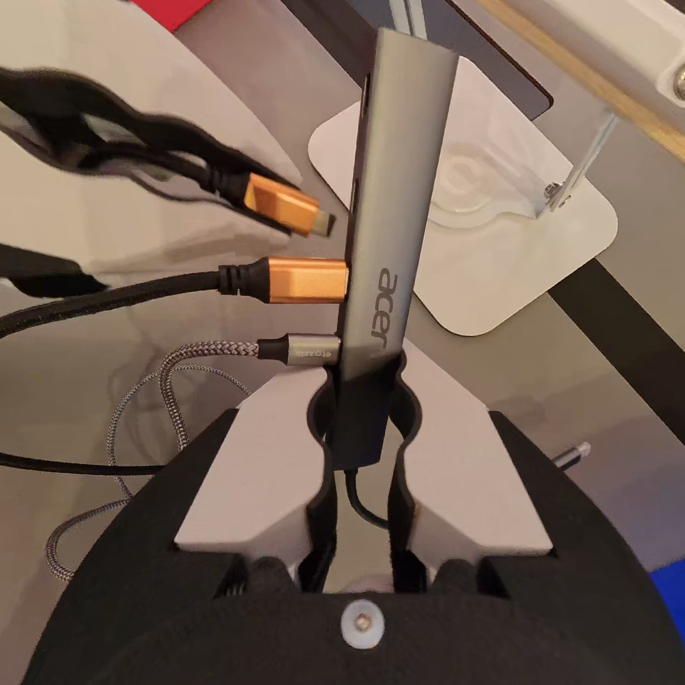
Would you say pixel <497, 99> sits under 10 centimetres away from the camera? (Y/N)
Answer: N
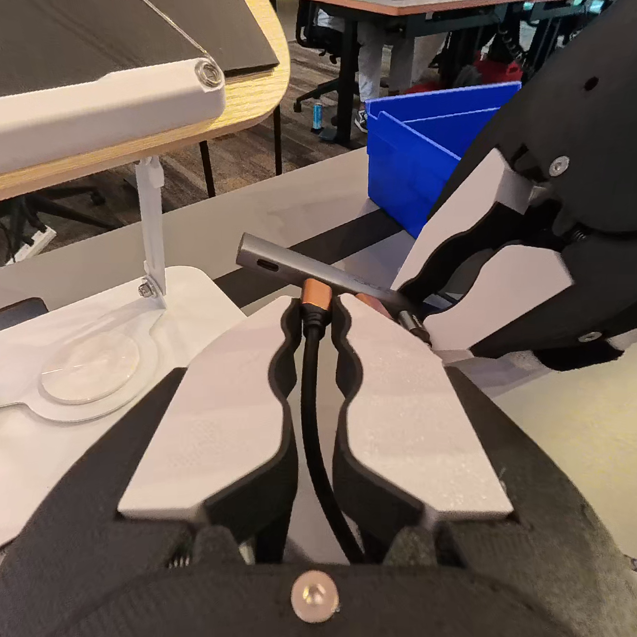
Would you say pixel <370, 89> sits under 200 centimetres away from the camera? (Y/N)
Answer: N
